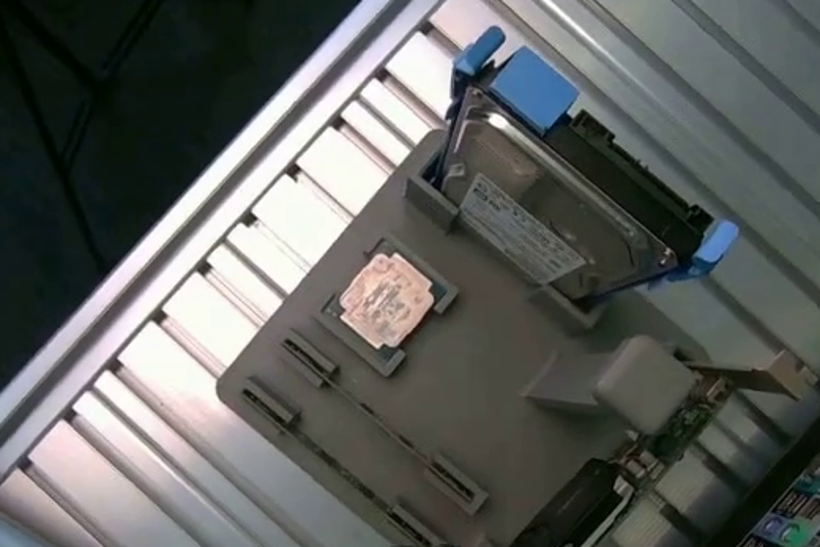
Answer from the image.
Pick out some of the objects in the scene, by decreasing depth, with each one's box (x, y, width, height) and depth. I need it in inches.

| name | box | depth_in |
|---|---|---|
| CPU processor | [319, 236, 138, 141] | 13.9 |
| hard drive | [442, 84, 271, 219] | 9.3 |

